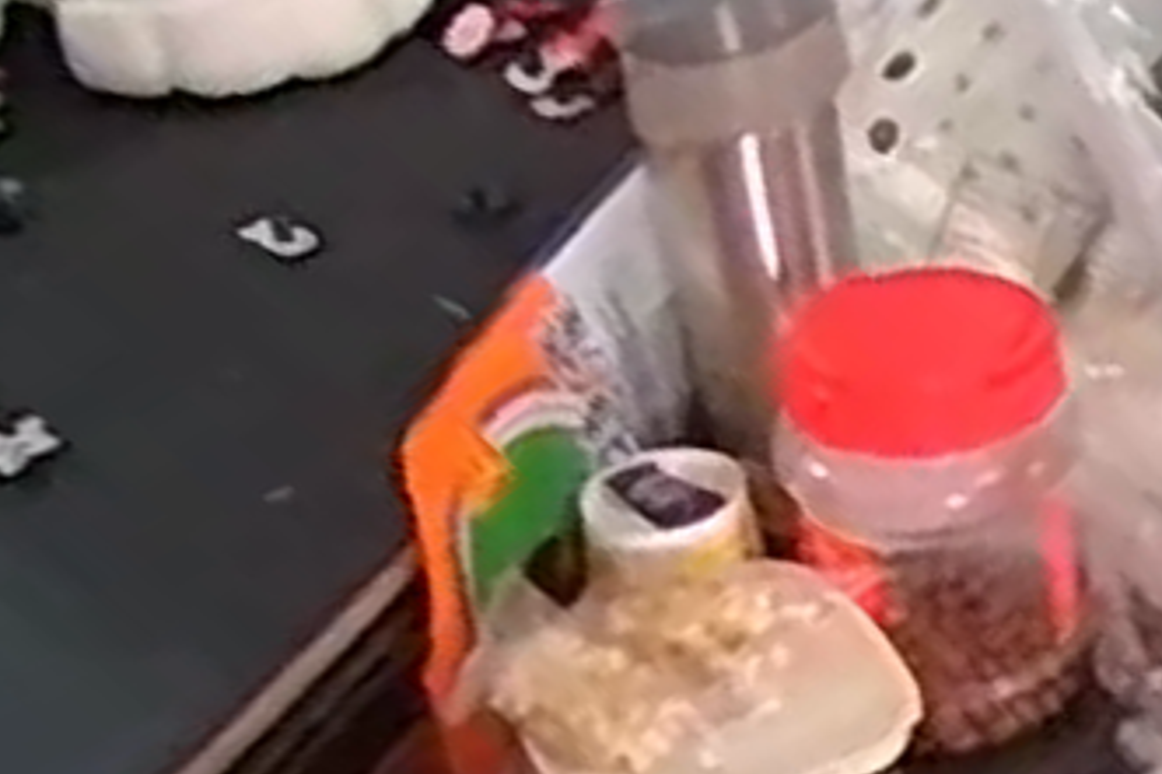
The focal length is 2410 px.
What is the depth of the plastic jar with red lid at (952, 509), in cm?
77.0
